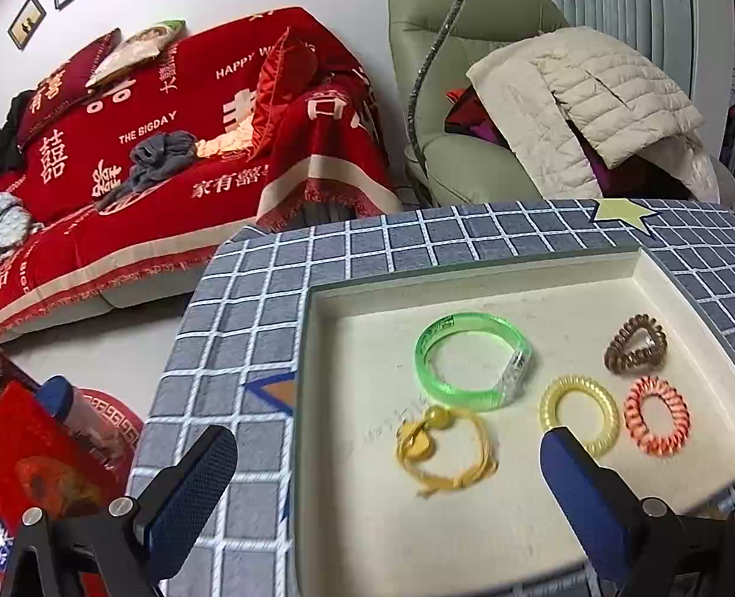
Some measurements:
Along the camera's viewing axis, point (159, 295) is 109cm out.
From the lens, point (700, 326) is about 19cm away.
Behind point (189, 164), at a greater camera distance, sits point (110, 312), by 20cm.
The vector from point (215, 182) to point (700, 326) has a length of 105cm.
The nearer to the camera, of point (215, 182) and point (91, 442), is point (91, 442).
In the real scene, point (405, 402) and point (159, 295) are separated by 114cm, point to point.
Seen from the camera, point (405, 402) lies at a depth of 22cm.
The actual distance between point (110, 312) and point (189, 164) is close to 74cm.
